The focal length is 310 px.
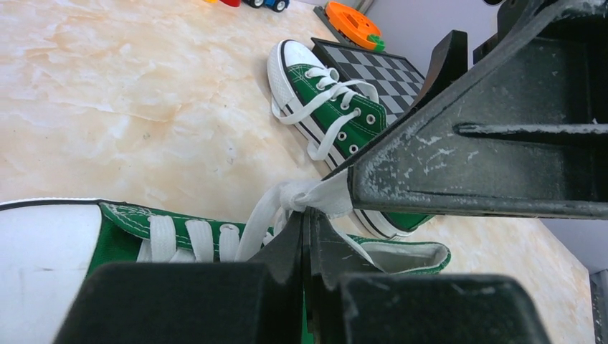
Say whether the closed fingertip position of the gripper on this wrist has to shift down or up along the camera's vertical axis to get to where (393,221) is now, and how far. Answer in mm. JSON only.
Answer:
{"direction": "down", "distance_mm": 27}

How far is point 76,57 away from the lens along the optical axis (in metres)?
0.241

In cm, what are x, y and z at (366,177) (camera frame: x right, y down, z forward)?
(1.6, 0.1, 8.7)

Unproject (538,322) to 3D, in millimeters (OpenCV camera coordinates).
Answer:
(23, 15, 30)

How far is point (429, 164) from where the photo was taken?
0.293 ft

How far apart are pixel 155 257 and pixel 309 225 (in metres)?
0.074

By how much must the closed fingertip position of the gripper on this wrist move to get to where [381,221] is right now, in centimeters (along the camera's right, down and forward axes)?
(6.7, 2.6, 13.9)

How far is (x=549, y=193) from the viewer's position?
8.9 centimetres

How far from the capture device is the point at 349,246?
0.096 meters

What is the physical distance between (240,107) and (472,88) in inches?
9.80

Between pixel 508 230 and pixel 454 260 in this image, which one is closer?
pixel 454 260

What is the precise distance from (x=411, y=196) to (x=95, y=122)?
0.224m

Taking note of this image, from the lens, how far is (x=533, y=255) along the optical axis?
1.503 feet

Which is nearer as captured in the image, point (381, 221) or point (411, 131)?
point (411, 131)

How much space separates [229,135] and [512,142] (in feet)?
0.750

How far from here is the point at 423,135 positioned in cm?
9.0

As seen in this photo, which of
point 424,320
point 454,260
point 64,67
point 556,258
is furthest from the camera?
point 556,258

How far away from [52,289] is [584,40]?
21.3 cm

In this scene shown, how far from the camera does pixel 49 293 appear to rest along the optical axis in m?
0.123

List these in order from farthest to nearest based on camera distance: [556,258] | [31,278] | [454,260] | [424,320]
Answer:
[556,258], [454,260], [31,278], [424,320]

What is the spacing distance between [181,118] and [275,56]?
14.0 cm

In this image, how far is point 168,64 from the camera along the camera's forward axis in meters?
0.292

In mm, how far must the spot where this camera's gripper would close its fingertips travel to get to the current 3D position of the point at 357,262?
68

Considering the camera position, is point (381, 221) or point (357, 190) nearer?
point (357, 190)

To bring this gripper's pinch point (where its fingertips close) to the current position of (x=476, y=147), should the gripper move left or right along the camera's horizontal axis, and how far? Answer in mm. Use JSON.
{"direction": "right", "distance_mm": 50}

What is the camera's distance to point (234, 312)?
0.100ft

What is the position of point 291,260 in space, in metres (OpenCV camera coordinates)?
(-0.005, 0.024, 0.083)
